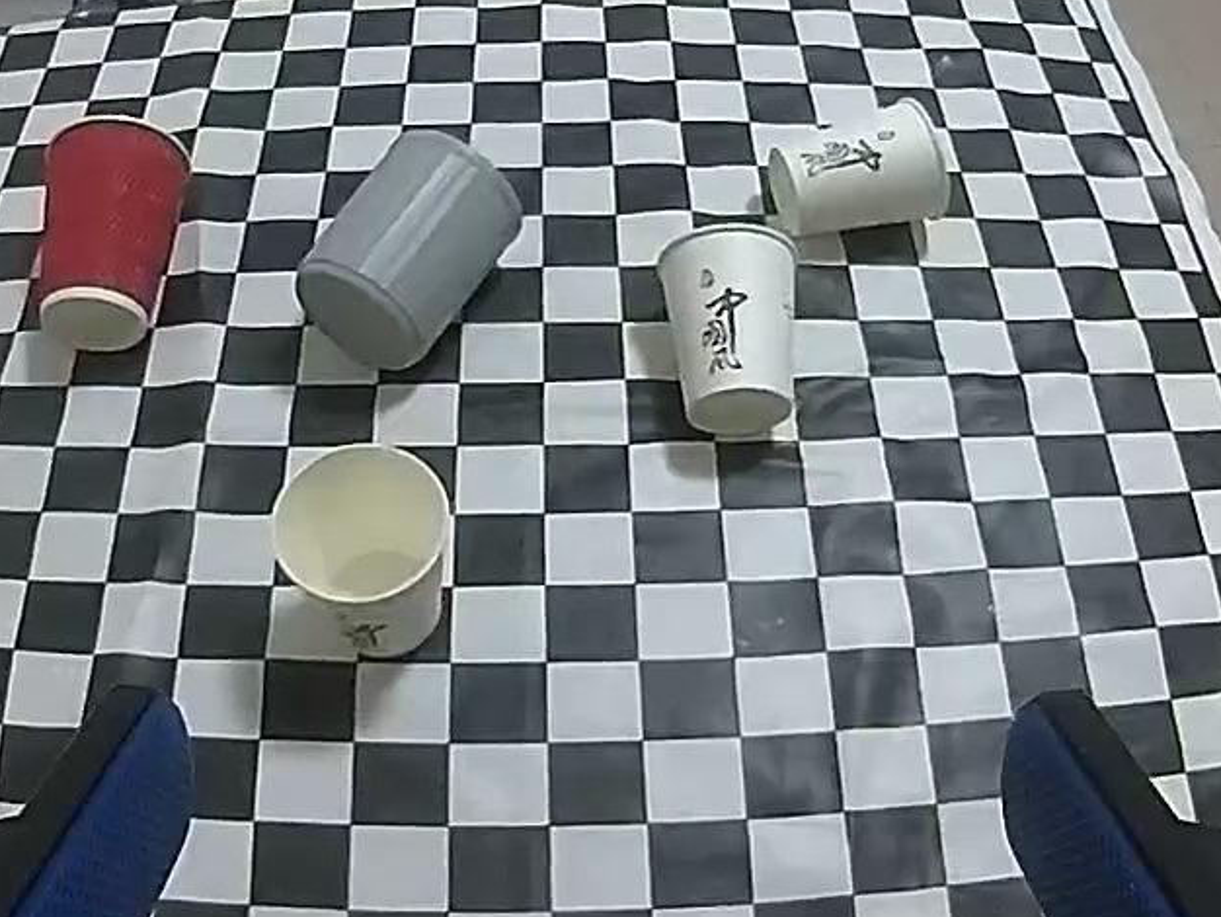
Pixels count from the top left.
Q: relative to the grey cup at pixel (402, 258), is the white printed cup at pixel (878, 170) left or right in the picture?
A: Right
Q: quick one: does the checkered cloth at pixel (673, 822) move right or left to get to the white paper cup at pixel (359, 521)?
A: Left
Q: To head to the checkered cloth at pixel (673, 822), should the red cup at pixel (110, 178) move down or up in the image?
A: Down
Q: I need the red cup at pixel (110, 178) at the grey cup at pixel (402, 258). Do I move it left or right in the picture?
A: Right
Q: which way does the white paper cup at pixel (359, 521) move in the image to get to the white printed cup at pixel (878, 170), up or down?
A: Up
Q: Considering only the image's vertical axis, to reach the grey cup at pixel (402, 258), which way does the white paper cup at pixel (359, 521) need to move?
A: Up
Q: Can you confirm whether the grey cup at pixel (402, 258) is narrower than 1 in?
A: No
